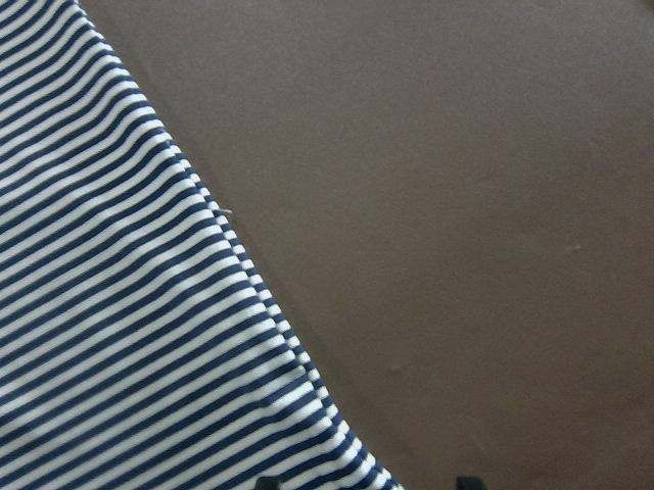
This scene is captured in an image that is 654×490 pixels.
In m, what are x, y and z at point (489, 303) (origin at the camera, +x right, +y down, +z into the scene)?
(0.056, 0.021, 0.165)

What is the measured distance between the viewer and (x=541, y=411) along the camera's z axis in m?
0.159

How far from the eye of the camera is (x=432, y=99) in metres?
0.177

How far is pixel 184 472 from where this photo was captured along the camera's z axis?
6.09 inches

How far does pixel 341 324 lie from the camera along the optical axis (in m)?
0.167

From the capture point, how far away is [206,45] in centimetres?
18.6

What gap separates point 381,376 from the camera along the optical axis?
16.3 centimetres

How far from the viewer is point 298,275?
0.171m

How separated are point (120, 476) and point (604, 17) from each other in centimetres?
23.9

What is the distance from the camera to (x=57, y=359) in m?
0.168

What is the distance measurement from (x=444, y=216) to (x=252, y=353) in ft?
0.271

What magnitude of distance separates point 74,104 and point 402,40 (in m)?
0.129

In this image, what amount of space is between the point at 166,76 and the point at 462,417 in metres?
0.168

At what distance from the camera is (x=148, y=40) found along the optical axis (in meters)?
0.188

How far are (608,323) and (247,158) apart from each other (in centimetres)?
14.1

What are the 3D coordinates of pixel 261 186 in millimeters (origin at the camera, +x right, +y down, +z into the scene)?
(-25, -21, 177)

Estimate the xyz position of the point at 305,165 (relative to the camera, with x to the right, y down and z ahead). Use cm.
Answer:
(-0.9, -2.9, 17.7)

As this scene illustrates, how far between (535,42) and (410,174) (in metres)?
0.070
